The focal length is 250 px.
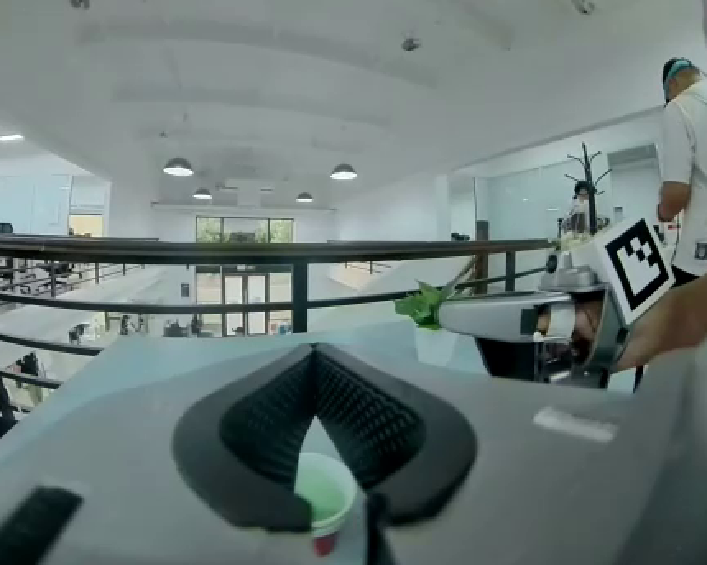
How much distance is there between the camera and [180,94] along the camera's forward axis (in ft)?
8.952

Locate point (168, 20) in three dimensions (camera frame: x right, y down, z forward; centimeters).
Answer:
(-205.9, -296.6, 134.3)

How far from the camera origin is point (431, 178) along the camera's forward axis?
14.638ft

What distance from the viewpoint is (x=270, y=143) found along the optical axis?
178.77 inches

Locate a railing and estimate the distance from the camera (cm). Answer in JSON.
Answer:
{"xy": [267, 248], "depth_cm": 83.7}

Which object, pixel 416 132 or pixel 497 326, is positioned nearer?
pixel 497 326

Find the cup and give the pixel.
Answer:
(323, 490)

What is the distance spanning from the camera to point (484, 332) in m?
0.174

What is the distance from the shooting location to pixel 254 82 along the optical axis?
2.875m

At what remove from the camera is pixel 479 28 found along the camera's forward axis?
197.3cm

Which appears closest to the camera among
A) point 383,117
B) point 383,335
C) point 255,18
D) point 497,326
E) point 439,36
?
point 497,326

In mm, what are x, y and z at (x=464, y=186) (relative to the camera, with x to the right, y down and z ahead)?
(2521, -2017, 5136)

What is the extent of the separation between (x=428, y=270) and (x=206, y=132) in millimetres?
4925

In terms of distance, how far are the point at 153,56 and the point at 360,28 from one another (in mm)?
2916

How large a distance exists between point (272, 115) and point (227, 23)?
6.832 feet

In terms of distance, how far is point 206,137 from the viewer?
3.904 m

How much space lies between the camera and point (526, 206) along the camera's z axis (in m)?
4.403

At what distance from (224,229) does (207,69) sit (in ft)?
12.062

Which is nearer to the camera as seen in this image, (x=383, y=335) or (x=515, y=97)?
(x=383, y=335)
